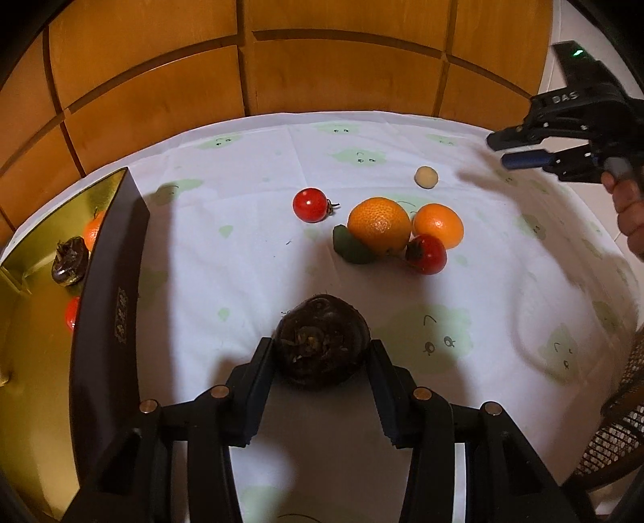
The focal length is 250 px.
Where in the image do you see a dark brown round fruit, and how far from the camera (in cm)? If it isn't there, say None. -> (322, 334), 10 cm
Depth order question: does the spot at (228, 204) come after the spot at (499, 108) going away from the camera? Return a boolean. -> false
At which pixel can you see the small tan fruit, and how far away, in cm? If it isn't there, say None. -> (427, 177), 22 cm
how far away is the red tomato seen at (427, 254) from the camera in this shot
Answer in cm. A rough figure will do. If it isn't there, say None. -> about 15 cm
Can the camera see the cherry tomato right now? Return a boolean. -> true
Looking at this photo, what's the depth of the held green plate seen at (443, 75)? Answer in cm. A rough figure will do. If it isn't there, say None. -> None
